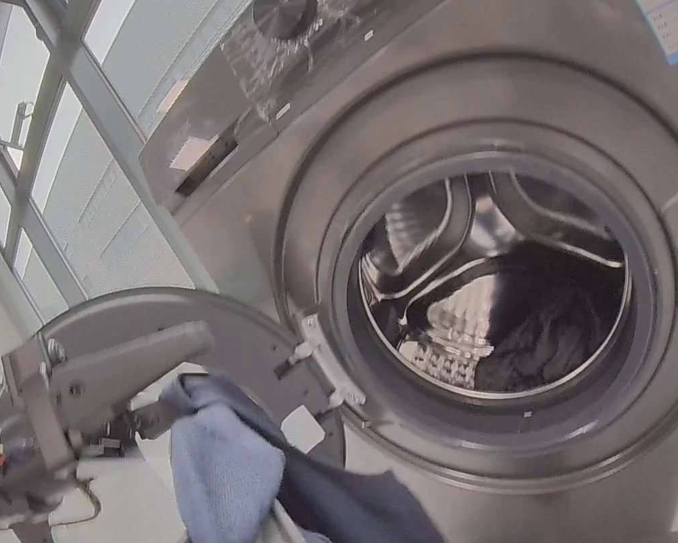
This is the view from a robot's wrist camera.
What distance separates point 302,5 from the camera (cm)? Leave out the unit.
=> 25
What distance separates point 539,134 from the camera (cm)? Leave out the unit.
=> 26
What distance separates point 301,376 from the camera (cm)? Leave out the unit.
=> 39
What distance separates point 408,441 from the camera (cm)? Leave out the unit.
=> 43
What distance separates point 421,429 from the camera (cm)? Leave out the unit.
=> 41
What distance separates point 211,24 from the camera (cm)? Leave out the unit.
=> 105
